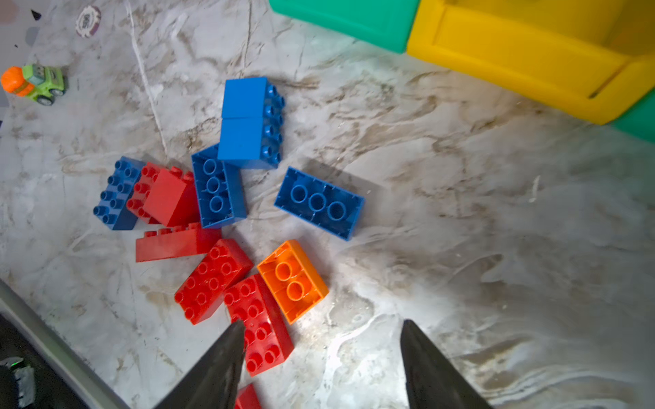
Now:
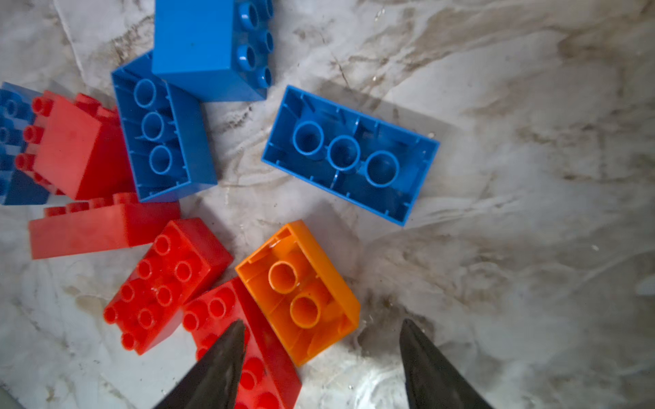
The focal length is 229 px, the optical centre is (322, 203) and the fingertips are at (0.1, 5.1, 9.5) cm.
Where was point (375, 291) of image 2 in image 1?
[339, 283]
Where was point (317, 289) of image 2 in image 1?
[302, 279]
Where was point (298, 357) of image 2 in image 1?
[291, 318]
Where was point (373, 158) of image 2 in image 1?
[332, 205]
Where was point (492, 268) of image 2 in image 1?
[404, 268]
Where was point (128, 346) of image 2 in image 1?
[188, 317]
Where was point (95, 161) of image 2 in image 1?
[179, 205]
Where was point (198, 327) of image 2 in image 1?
[233, 302]
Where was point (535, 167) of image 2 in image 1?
[424, 210]
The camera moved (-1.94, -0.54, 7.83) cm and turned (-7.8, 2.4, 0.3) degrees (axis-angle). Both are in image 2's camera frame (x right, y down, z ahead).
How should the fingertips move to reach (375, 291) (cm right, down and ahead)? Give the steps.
Same point in image 1: (339, 283)
Lens distortion: small
Corrected for the turn = (339, 283) rotated by (7.8, -2.4, -0.3) degrees = (329, 249)
Shift in x = 329 - 375 = -46 px
Pixels from centre = 329 - 322 = 7 px
Depth = (focal length * move right - pixels from centre * move ahead) / shift = (229 * (-1.94) - 7 * 7.83) / (-46) = (-444.26 - 54.81) / (-46) = -499.07 / (-46) = 10.8 cm
Right of the camera ~ 2.5 cm
Down from the camera ~ 3.9 cm
Offset = (right, down, depth) - fingertips = (2.5, 3.9, 10.8) - (0.1, 5.1, 9.5) = (2.4, -1.2, 1.3) cm
Would closing now pinch that exact spot? no
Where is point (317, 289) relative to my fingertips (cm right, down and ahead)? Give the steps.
Same point in image 1: (302, 279)
Lens distortion: small
Corrected for the turn = (302, 279) rotated by (7.8, -2.4, -0.3) degrees = (293, 246)
Shift in y = 246 - 289 = -43 px
Pixels from centre = 246 - 203 = 43 px
Depth = (focal length * move down - pixels from centre * move ahead) / shift = (229 * (-0.54) - 43 * 7.83) / (-43) = (-123.66 - 336.69) / (-43) = -460.35 / (-43) = 10.7 cm
Right of the camera ~ -0.3 cm
Down from the camera ~ 3.8 cm
Offset = (right, down, depth) - fingertips = (-0.3, 3.8, 10.7) - (0.1, 5.1, 9.5) = (-0.4, -1.3, 1.2) cm
Would closing now pinch that exact spot? no
